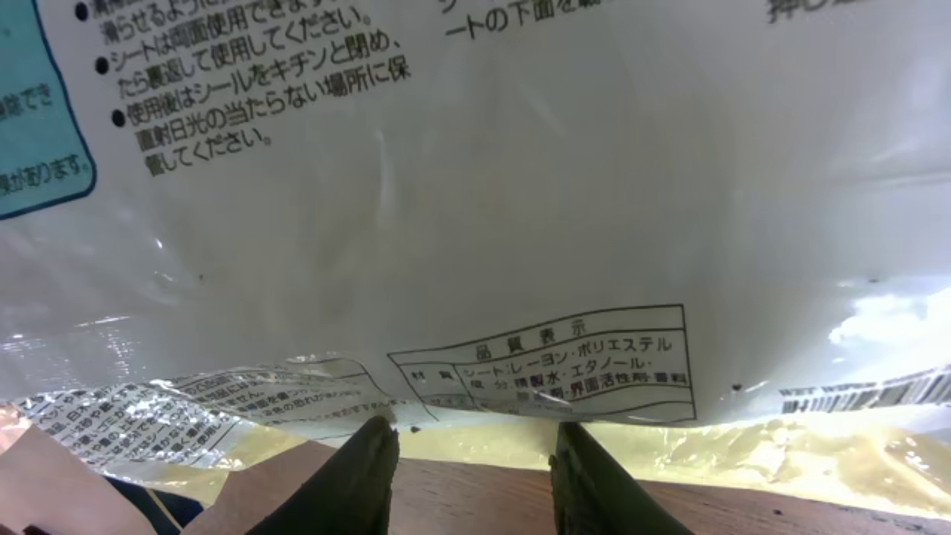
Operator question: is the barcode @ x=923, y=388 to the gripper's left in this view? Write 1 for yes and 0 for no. 0
